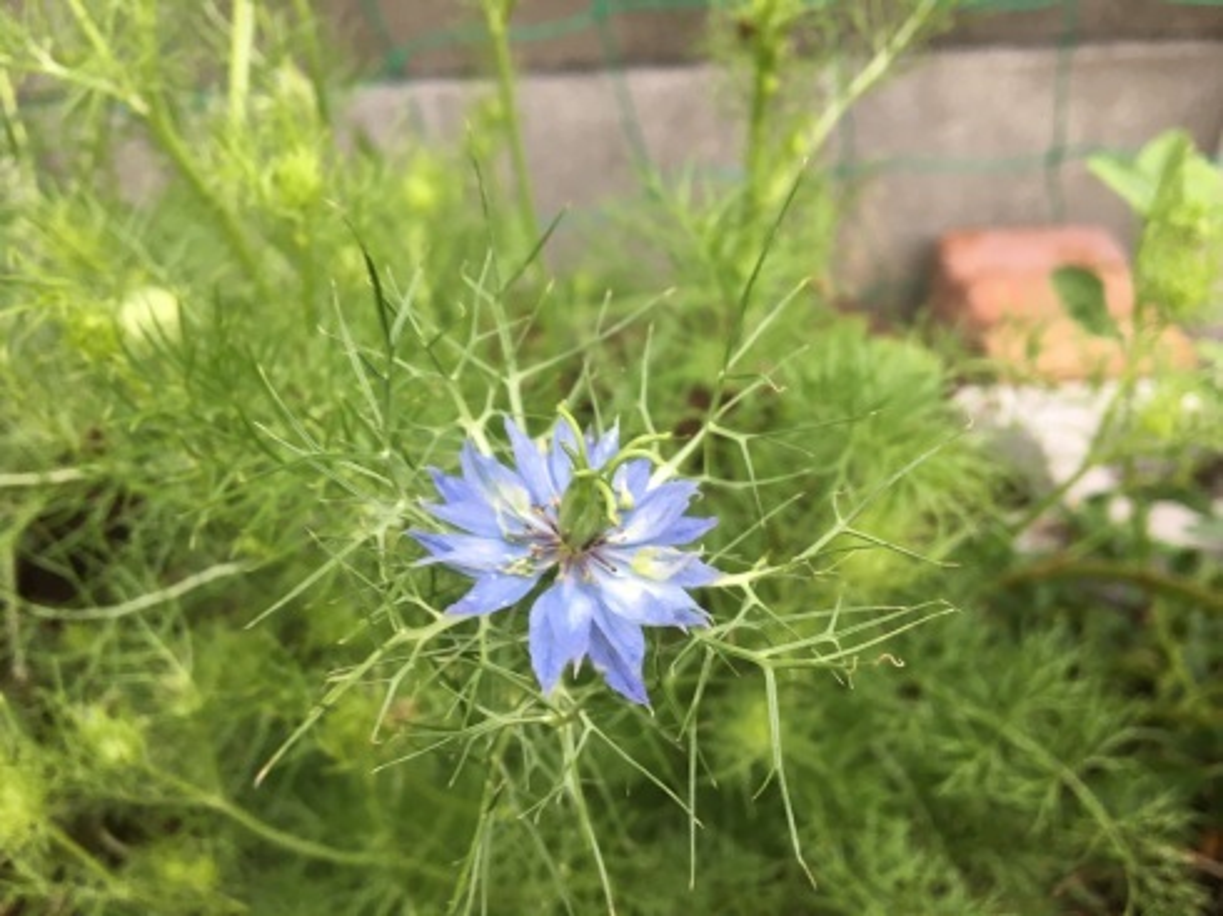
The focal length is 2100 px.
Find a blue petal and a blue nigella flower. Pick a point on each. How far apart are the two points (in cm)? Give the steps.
Blue petal: at (560, 630), depth: about 29.0 cm
Blue nigella flower: at (575, 545), depth: about 30.0 cm
Offset across the image: about 1.2 cm
Depth offset = 30.0 - 29.0 = 1.0 cm
Total distance = sqrt(offset across the image^2 + depth offset^2) = sqrt(1.2^2 + 1.0^2) = 1.6 cm
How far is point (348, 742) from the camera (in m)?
0.38
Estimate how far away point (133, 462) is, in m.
0.39
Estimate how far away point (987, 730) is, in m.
0.43
